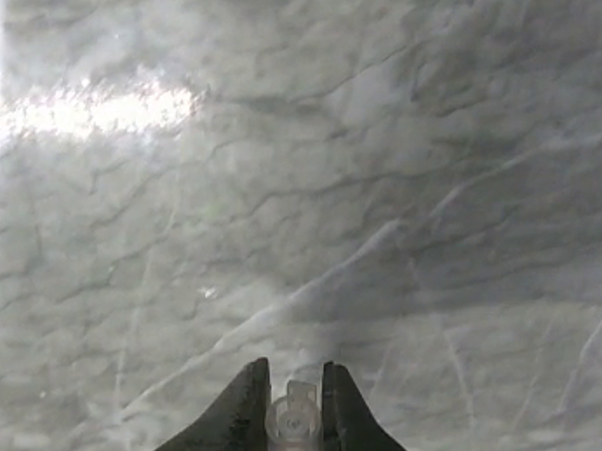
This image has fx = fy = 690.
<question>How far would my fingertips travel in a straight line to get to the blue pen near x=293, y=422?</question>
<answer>2.0 centimeters</answer>
